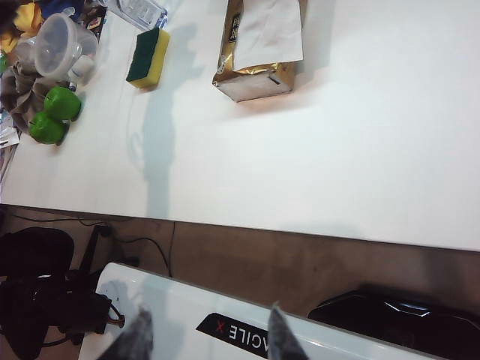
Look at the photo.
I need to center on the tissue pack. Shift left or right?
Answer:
right
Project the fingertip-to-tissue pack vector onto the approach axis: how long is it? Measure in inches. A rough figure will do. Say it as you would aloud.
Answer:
fourteen inches
